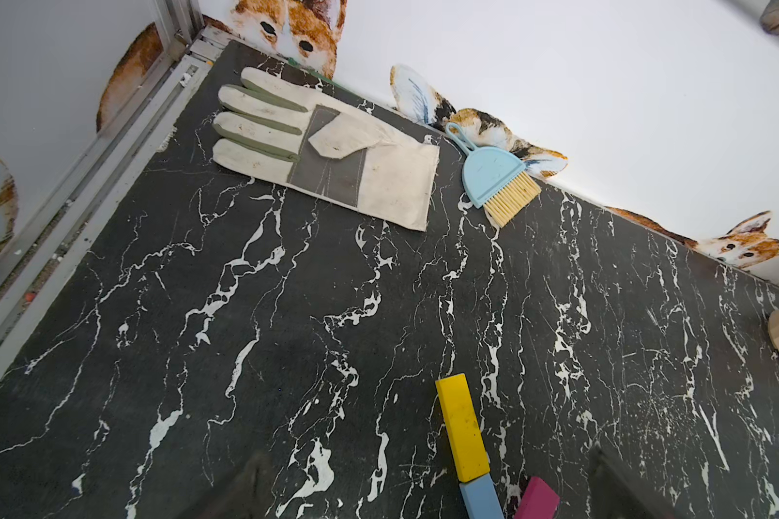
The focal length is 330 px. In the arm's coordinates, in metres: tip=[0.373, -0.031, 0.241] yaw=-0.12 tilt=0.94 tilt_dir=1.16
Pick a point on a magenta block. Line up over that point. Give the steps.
Magenta block: pixel (533, 517)
Going straight down, the gripper lands at: (340, 447)
Error right in the image ≈ 0.185 m
Error up in the image ≈ -0.059 m
Image right, in the arm's axes = (cos(yaw), sin(yaw)) = (cos(-0.12), sin(-0.12)) = (0.993, -0.120)
Image up, in the arm's axes = (-sin(yaw), cos(yaw)) = (0.120, 0.993)
Move = error right * image right + error up * image up = 0.185 * (0.993, -0.120) + (-0.059) * (0.120, 0.993) = (0.177, -0.081) m
New position = tip + move = (0.373, -0.031) + (0.177, -0.081) = (0.550, -0.112) m
Distance to move = sqrt(0.177^2 + (-0.081)^2) = 0.195 m
Lined up already (within 0.02 m)? 0.195 >= 0.02, so no
